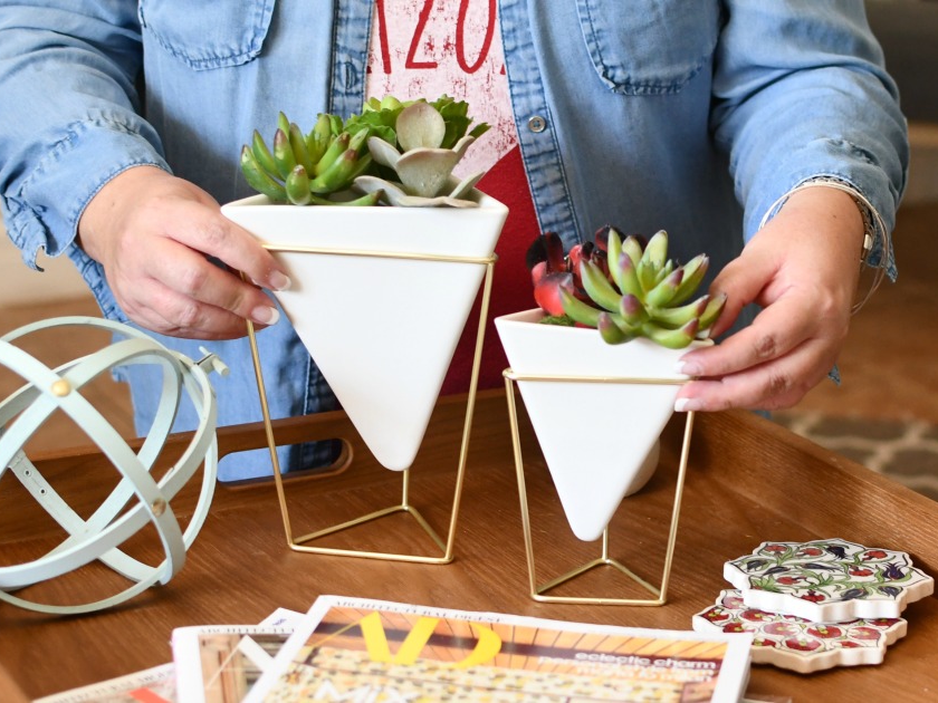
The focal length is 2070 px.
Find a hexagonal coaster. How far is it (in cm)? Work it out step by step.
Pixel: (826, 581)
Opposite edges: (725, 576), (931, 584)
Size in pixels = √((931 - 725)² + (584 - 576)²) = 206 px
Actual size ≈ 10.5 cm
Depth = focal length × actual size / size in pixels = 2070 × 10.5 / 206 = 105.5 cm
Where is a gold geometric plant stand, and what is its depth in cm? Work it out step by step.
Pixel: (404, 474)
Opposite edges: (364, 557), (404, 252)
Size in pixels = √((404 - 364)² + (557 - 252)²) = 308 px
Actual size ≈ 16.5 cm
Depth = focal length × actual size / size in pixels = 2070 × 16.5 / 308 = 110.9 cm
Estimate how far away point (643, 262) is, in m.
0.984
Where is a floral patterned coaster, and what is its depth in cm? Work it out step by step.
Pixel: (803, 636)
Opposite edges: (692, 620), (899, 638)
Size in pixels = √((899 - 692)² + (638 - 620)²) = 208 px
Actual size ≈ 10.1 cm
Depth = focal length × actual size / size in pixels = 2070 × 10.1 / 208 = 100.5 cm
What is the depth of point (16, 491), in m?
1.109
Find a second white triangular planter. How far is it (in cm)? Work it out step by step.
Pixel: (377, 302)
Opposite edges: (348, 209), (412, 461)
Size in pixels = √((412 - 348)² + (461 - 209)²) = 260 px
Actual size ≈ 13.1 cm
Depth = focal length × actual size / size in pixels = 2070 × 13.1 / 260 = 104.3 cm
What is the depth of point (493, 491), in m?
1.189
